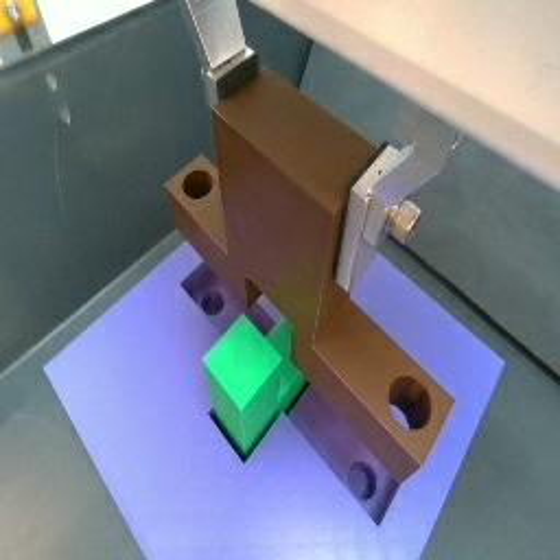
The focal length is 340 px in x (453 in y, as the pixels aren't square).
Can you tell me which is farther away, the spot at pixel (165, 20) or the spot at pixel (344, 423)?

The spot at pixel (165, 20)

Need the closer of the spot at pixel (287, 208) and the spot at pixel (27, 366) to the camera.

The spot at pixel (287, 208)

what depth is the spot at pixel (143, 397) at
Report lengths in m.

About 0.221 metres

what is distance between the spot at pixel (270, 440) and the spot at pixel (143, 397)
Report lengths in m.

About 0.085 metres

